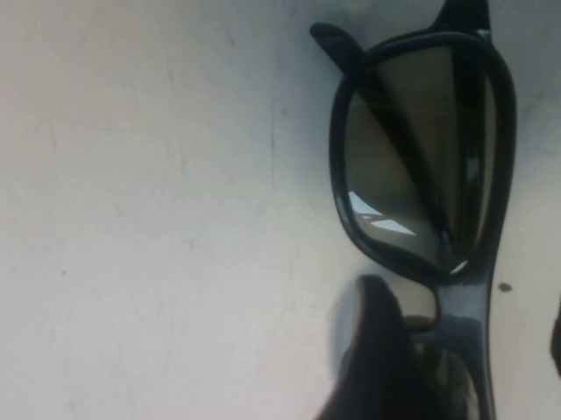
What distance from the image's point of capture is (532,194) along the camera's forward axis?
0.159 metres

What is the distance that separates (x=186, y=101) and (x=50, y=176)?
1.74 inches

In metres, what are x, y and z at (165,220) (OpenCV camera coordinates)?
(-0.033, 0.000, 0.156)

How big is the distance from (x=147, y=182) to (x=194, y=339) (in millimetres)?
53

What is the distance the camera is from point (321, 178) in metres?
0.153

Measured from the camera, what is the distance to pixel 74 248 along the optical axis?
0.158 m

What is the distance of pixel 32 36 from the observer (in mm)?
138

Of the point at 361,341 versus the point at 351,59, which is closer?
the point at 361,341

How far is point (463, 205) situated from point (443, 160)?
15mm

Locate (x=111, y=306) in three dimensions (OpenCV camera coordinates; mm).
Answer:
(-51, 26, 165)

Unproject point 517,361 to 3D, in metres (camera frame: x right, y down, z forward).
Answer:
(0.079, 0.047, 0.178)

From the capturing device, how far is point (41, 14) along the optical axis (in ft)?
0.447

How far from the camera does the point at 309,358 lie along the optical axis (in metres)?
0.173

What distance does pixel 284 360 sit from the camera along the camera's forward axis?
174 millimetres

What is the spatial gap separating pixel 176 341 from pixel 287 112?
8.0 cm

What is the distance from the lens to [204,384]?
17.5 centimetres

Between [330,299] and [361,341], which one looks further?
[330,299]

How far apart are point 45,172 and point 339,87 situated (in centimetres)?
8.5

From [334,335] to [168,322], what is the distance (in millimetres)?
53

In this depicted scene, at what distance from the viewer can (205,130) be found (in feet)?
0.483
